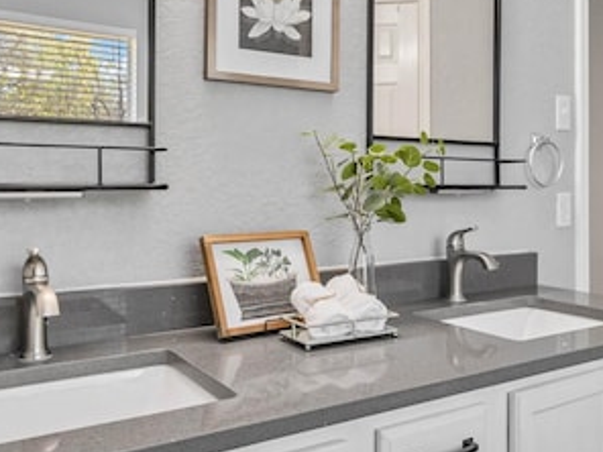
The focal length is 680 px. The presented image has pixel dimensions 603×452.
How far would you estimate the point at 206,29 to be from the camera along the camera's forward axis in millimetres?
1544

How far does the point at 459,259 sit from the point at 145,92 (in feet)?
3.25

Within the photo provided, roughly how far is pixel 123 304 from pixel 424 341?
25.6 inches

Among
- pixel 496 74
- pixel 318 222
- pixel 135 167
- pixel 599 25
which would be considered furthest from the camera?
pixel 599 25

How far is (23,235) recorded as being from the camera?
4.42 ft

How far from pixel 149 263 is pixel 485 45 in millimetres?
1242

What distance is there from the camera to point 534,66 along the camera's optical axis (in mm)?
2232

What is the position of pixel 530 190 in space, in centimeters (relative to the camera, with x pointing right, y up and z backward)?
(75, 12, -224)

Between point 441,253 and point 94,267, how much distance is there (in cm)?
103

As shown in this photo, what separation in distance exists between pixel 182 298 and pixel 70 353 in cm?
28

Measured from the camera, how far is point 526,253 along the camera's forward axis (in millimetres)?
2210

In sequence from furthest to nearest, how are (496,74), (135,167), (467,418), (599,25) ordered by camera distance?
(599,25)
(496,74)
(135,167)
(467,418)

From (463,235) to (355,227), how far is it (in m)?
0.43

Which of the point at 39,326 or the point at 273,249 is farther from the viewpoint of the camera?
the point at 273,249

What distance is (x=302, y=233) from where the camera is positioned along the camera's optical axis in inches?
64.9

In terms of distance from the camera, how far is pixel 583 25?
7.69 feet

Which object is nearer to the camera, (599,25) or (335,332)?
(335,332)

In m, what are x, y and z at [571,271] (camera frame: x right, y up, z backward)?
(0.93, -0.16, -2.37)

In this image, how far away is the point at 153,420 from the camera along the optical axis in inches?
37.9

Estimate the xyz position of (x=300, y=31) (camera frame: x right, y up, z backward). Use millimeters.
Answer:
(-3, 491, -1691)

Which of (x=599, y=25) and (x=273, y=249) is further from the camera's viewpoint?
(x=599, y=25)

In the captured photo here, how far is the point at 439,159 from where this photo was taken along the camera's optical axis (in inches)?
78.3

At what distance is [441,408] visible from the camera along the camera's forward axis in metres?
1.20
